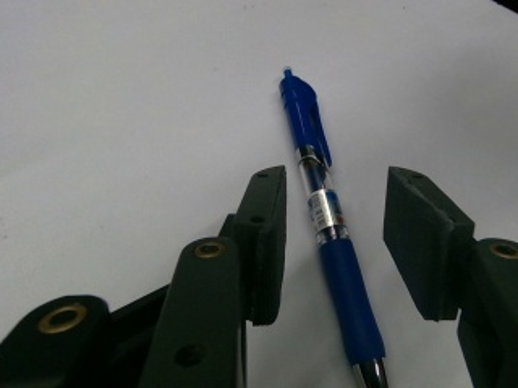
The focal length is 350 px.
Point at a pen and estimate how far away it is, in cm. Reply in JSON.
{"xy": [363, 345], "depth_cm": 10.8}
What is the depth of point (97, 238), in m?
0.122
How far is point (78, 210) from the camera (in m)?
0.127
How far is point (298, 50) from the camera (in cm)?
19.5
